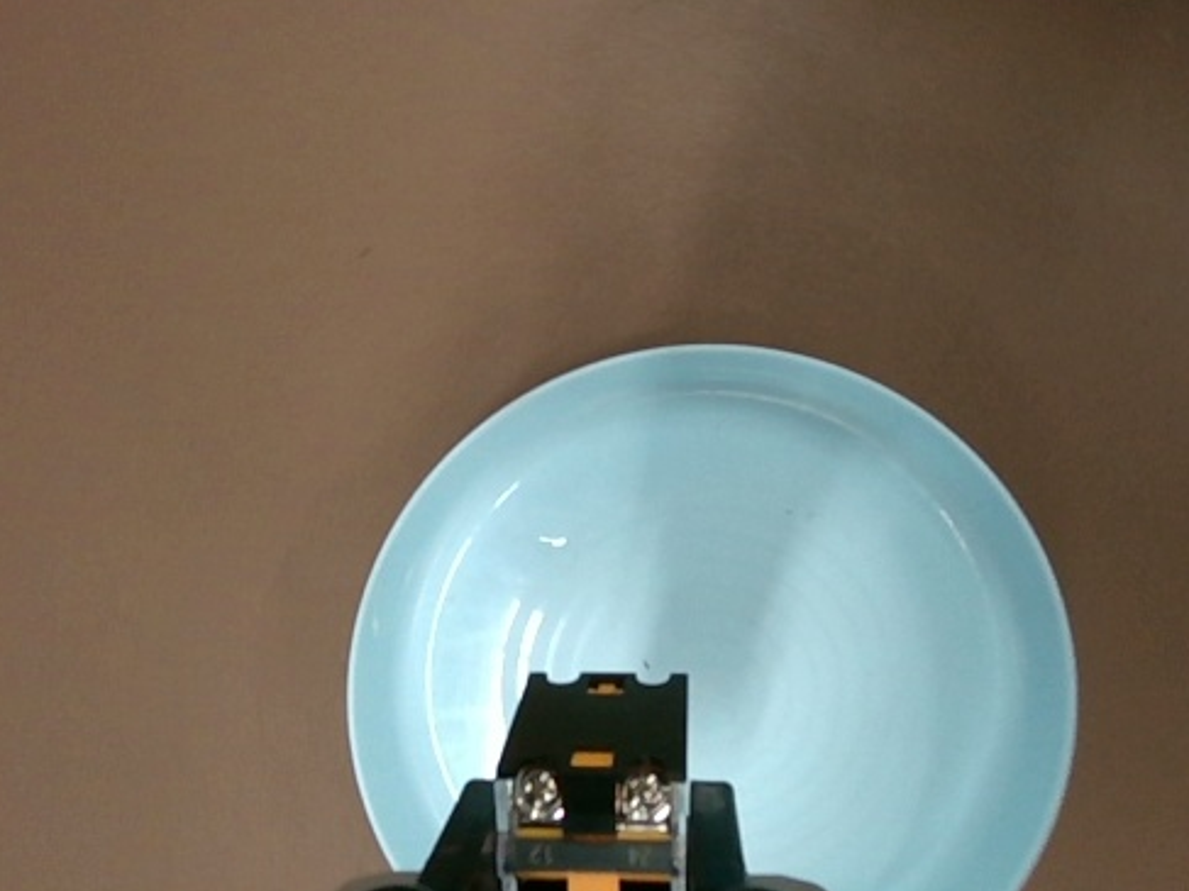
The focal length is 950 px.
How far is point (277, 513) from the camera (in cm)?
25.7
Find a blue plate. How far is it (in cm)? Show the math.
Location: (740, 518)
Opposite edges: (370, 576), (1072, 681)
Size in the image = √((1072 - 370)² + (681 - 576)²) = 710 px
Actual size ≈ 18.1 cm
Depth = focal length · actual size / size in the image = 950 · 18.1 / 710 = 24.2 cm
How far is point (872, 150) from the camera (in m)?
0.246
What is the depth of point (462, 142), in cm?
24.7
